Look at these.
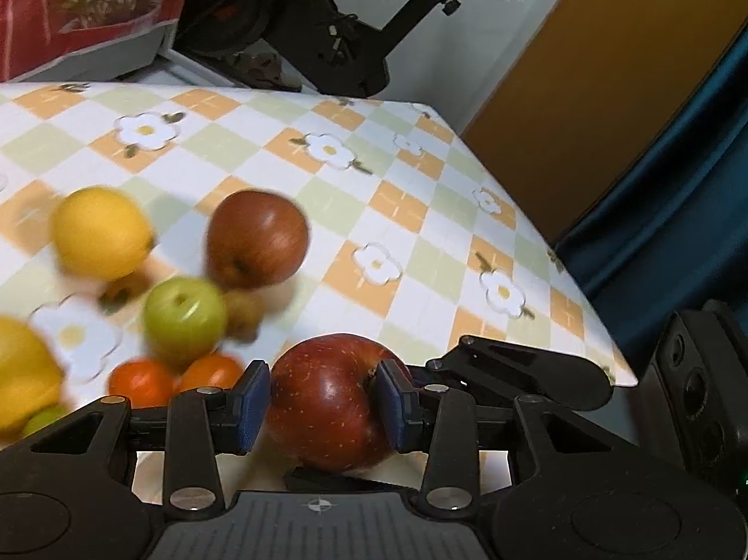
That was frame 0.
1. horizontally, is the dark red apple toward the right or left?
Left.
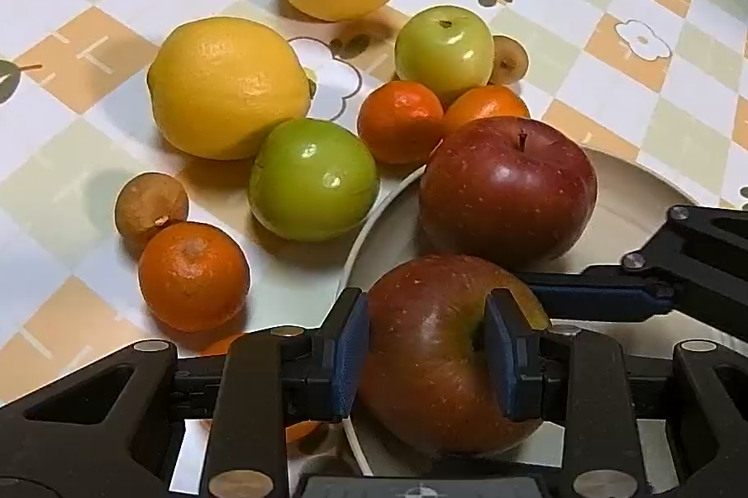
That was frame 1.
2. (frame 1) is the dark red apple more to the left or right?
Right.
